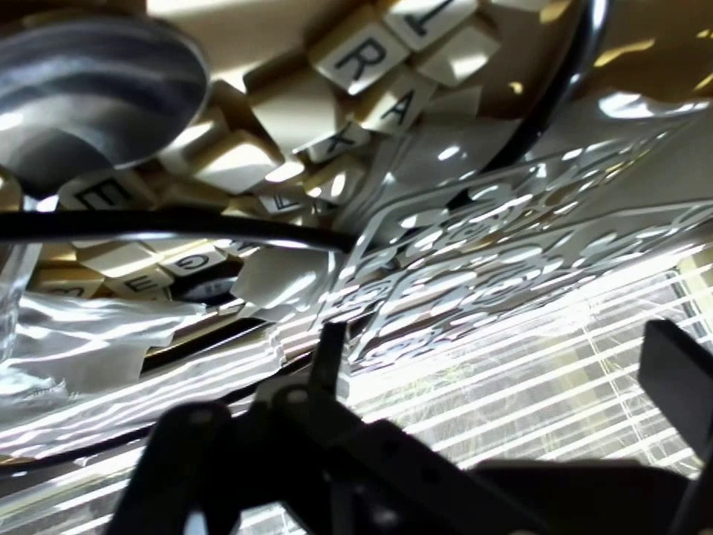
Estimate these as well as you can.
shiny metal spoon pixel:
(73,89)
farther of the surface at (420,175) and the surface at (396,461):
The surface at (420,175).
which nearer the surface at (633,95) vs the surface at (420,368):
The surface at (633,95).
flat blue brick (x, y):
No flat blue brick in view.
